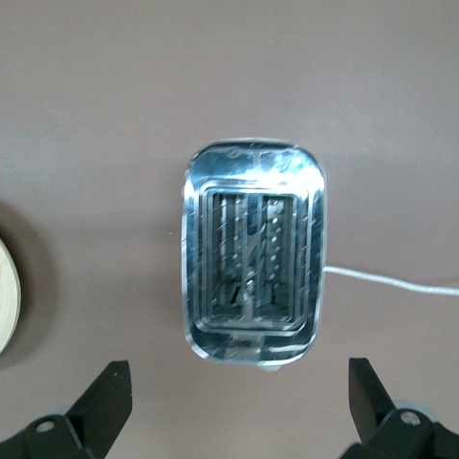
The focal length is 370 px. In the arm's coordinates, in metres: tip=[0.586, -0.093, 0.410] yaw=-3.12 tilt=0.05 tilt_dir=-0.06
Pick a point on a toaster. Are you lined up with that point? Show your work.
Toaster: pixel (254, 251)
Going straight down, the gripper lands at: (264, 260)
Gap right in the image ≈ -0.010 m
Gap up in the image ≈ 0.011 m
Image right, in the arm's axes = (cos(yaw), sin(yaw)) = (cos(-3.12), sin(-3.12)) = (-1.000, -0.022)
Image up, in the arm's axes = (-sin(yaw), cos(yaw)) = (0.022, -1.000)
Move = gap right × image right + gap up × image up = -0.010 × (-1.000, -0.022) + 0.011 × (0.022, -1.000) = (0.010, -0.011) m
Goal = tip + move = (0.586, -0.093) + (0.010, -0.011) = (0.596, -0.104) m
Length of the move = √(0.010² + (-0.011)²) = 0.015 m
Lined up (within 0.02 m)? 0.015 < 0.02, so yes
